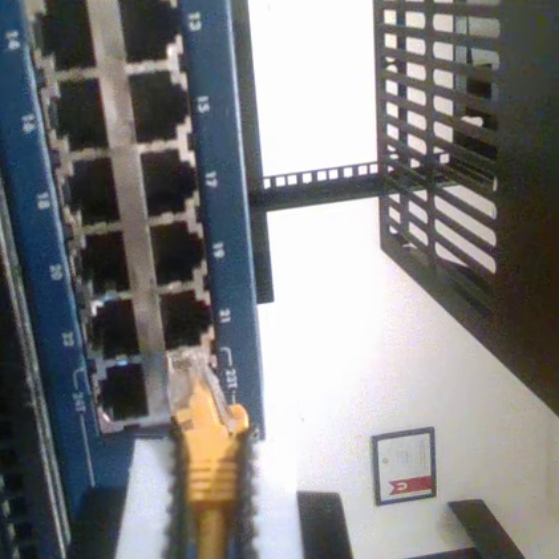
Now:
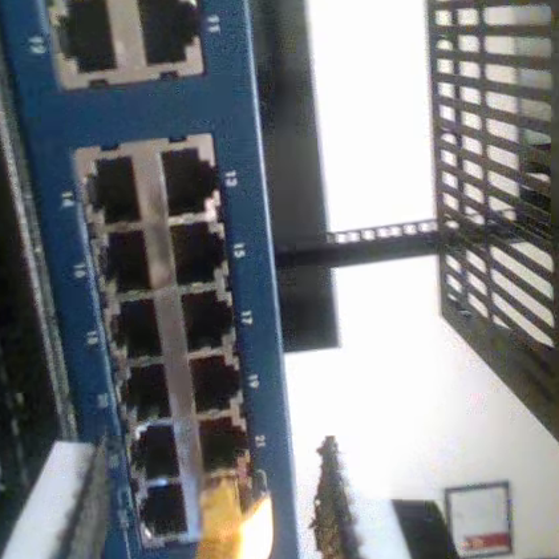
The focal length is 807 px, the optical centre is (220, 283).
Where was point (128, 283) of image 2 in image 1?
[82, 141]
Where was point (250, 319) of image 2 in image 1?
[214, 181]
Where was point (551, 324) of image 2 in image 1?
[493, 243]
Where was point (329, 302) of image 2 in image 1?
[263, 254]
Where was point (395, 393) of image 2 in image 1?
[326, 344]
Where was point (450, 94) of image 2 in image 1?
[395, 21]
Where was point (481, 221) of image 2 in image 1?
[423, 148]
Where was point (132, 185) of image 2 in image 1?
[85, 26]
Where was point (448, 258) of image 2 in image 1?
[389, 191]
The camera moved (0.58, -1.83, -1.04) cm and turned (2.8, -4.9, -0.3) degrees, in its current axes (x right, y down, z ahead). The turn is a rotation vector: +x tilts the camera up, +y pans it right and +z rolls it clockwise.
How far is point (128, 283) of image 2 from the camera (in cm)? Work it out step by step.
Match in image 1: (82, 141)
Lens distortion: small
With the camera's turn undone = (82, 141) rotated by (-2.8, 4.9, 0.3) degrees = (154, 182)
Shift in y = 182 - 283 = -101 px
Pixels from centre = 182 - 283 = -101 px
Depth = (focal length * move down - pixels from centre * move ahead) / shift = (807 * (-1.83) - (-101) * (-1.04)) / (-101) = (-1476.81 - 105.04) / (-101) = -1581.85 / (-101) = 15.7 cm
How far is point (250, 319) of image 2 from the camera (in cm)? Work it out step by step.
Match in image 1: (214, 181)
Lens distortion: small
With the camera's turn undone = (214, 181) rotated by (-2.8, 4.9, 0.3) degrees = (283, 221)
Shift in y = 221 - 319 = -98 px
Pixels from centre = 221 - 283 = -62 px
Depth = (focal length * move down - pixels from centre * move ahead) / shift = (807 * (-1.83) - (-62) * (-1.04)) / (-98) = (-1476.81 - 64.48) / (-98) = -1541.29 / (-98) = 15.7 cm
